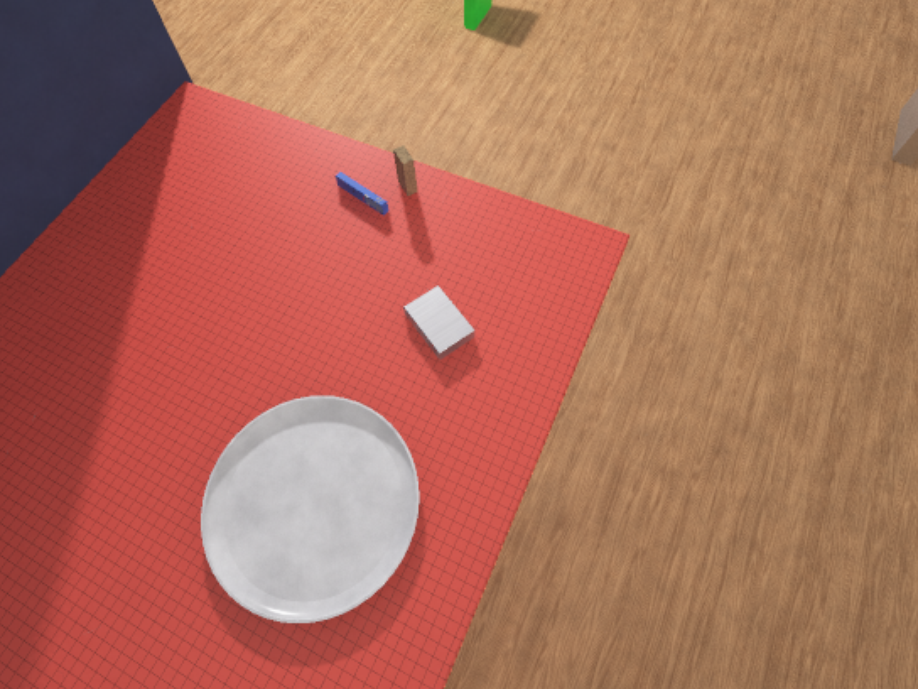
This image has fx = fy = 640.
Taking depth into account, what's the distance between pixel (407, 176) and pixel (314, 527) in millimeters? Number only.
406

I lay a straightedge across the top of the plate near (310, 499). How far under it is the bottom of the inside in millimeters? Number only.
12

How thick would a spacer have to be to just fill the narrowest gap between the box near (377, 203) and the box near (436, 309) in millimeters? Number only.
131

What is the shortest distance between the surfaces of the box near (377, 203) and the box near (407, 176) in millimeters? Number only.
31

